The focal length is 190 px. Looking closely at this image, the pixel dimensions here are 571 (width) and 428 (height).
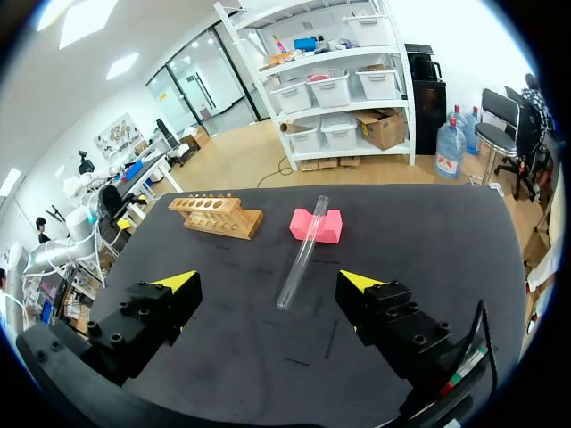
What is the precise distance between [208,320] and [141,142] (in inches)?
190.72

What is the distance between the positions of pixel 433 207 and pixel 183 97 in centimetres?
497.1

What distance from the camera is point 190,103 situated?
376.2cm

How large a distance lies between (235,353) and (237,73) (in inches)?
150.53

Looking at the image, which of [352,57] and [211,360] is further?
[352,57]

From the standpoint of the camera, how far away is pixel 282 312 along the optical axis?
0.823ft

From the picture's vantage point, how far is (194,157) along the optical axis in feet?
11.634

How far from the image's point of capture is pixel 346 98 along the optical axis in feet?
3.642

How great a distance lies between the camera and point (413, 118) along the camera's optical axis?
1.001m

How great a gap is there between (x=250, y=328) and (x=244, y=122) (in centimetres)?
415.5

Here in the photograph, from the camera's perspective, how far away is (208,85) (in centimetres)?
357.3

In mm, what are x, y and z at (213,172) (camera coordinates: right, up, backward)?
(-873, 508, -2611)

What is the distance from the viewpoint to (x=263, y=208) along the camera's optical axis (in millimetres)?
431

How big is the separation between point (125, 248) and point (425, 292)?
90.2 centimetres

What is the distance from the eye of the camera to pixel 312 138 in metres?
1.539

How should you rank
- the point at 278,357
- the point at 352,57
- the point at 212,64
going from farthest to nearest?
the point at 212,64
the point at 352,57
the point at 278,357

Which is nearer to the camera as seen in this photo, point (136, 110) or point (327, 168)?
point (327, 168)

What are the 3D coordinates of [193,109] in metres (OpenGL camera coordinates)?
(-1.953, 2.384, -3.821)

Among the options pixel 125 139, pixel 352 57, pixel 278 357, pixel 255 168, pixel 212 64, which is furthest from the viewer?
pixel 125 139

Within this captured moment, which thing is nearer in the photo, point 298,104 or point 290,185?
point 298,104

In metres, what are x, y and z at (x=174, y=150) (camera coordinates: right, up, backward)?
(-2.088, 1.206, -3.444)

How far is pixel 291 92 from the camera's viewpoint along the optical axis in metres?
1.234

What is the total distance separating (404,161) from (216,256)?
168.3 centimetres
